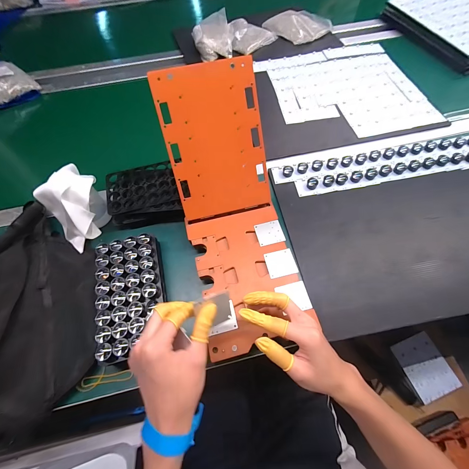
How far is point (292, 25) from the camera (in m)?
0.764
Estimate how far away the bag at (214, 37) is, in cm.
73.7
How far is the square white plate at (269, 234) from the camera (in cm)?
43.2
